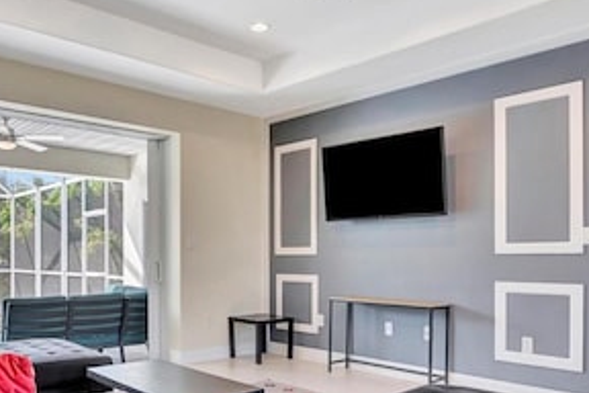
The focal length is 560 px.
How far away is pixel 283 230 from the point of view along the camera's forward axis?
6.28 meters

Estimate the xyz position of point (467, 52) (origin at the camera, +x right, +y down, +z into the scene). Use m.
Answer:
(1.28, -1.06, 4.52)

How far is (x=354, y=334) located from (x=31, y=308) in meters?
3.09

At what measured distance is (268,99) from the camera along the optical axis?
5666 mm

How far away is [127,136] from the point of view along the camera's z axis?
558cm

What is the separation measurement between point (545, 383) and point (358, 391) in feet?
4.51

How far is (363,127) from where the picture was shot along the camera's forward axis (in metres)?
5.64

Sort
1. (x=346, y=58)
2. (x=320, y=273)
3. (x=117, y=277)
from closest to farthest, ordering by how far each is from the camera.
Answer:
(x=346, y=58) < (x=320, y=273) < (x=117, y=277)

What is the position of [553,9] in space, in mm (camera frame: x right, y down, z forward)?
(1618, -1159, 3879)

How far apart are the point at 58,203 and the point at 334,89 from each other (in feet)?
20.0

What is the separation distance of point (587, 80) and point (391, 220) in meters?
1.87

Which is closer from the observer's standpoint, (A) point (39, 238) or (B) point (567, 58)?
(B) point (567, 58)

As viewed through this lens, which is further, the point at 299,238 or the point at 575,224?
the point at 299,238

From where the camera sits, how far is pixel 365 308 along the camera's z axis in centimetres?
547

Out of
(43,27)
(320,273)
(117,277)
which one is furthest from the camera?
(117,277)

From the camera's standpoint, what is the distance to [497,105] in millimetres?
4692

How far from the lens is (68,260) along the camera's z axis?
29.8 ft

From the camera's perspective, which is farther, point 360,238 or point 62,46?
point 360,238

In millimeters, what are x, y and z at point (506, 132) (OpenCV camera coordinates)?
(1628, -471, 4624)

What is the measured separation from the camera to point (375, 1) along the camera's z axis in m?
4.35

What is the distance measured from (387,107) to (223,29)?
5.61ft

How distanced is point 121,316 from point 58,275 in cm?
429

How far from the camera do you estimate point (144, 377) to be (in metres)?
2.95
